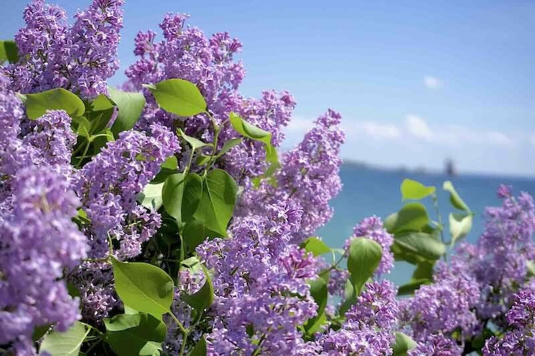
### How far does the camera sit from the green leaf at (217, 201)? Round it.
84 centimetres.

